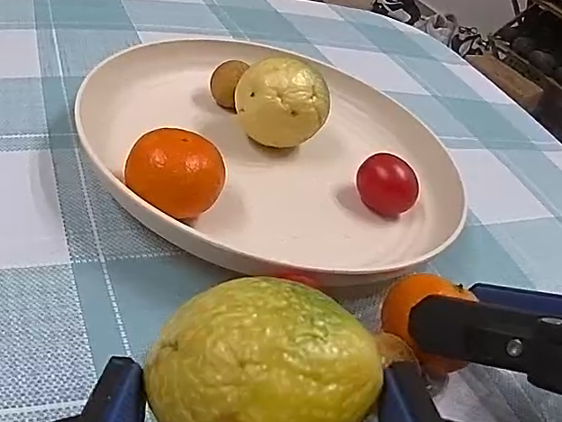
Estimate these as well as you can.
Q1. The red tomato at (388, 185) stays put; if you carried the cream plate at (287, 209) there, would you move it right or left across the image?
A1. Right.

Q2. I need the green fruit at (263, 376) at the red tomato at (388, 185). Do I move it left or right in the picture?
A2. Right.

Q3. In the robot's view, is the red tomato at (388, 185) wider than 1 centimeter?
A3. Yes.

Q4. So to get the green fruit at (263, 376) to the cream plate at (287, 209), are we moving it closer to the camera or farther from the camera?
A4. Farther.

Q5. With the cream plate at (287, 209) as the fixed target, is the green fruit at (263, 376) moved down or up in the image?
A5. Up.

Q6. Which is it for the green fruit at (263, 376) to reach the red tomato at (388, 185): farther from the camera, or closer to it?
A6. Farther.

